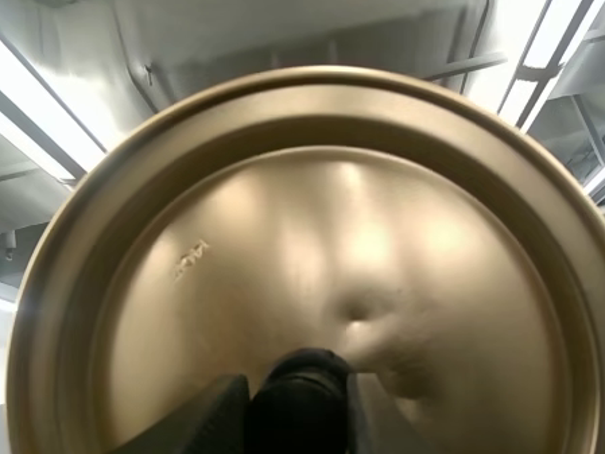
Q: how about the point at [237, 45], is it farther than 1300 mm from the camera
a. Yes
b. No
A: a. Yes
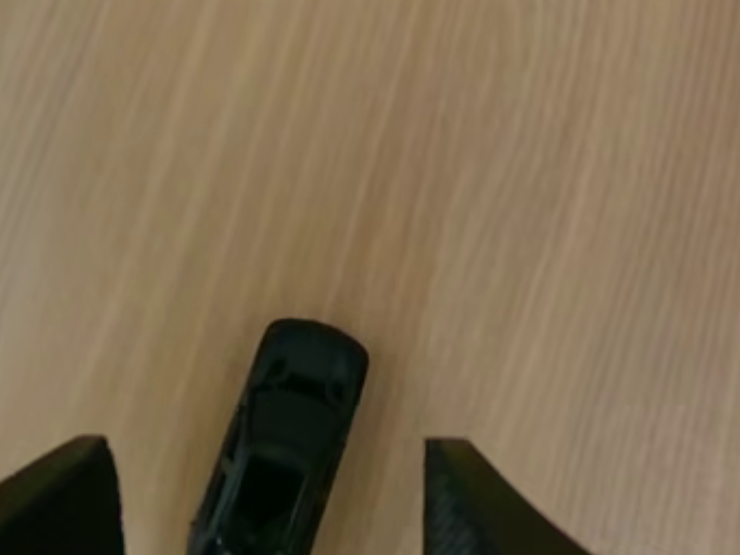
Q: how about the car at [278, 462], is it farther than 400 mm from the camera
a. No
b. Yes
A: a. No
